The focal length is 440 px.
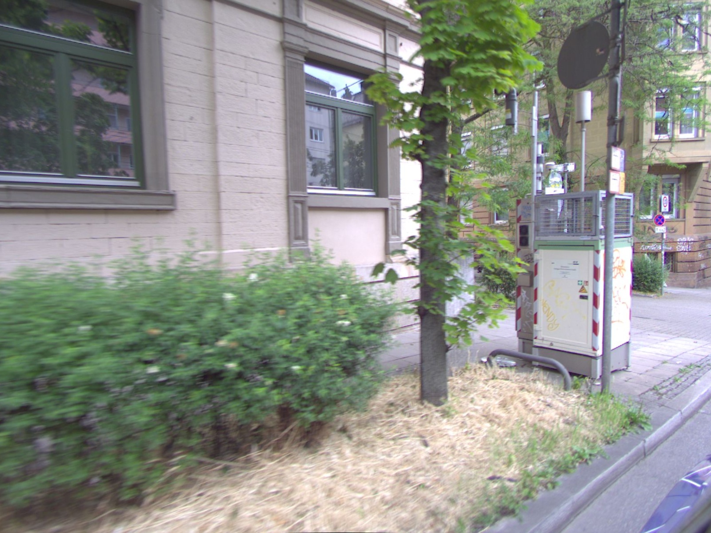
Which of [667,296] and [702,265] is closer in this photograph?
[667,296]

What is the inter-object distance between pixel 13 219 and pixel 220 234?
198cm

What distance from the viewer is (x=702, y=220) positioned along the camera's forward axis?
2055cm

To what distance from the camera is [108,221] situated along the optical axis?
4.40m

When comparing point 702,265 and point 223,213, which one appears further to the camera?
point 702,265

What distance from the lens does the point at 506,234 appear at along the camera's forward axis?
279 cm

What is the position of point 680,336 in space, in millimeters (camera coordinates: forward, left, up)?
(8129, -5844, -1206)

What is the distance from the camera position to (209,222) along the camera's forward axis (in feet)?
16.8

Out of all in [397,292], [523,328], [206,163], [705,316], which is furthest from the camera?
[705,316]

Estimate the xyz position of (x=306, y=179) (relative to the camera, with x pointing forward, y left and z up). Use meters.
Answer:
(5.87, 0.66, 1.12)

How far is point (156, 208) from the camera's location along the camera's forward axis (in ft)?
15.3

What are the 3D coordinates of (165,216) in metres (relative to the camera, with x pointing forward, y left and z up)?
(4.80, 2.09, 0.54)

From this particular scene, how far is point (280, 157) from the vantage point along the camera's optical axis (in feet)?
18.5

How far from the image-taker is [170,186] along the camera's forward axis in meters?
4.78

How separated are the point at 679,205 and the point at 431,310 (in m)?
17.4

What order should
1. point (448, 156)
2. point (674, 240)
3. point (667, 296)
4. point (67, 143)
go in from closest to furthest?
1. point (448, 156)
2. point (67, 143)
3. point (667, 296)
4. point (674, 240)

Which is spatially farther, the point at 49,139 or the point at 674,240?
the point at 674,240

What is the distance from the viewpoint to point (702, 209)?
67.7 ft

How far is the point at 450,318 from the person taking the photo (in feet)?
30.5

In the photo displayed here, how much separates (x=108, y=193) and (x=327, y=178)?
11.1 feet

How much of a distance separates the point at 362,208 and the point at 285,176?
1408mm

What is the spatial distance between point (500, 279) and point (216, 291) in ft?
6.81

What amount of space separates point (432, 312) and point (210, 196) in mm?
2841
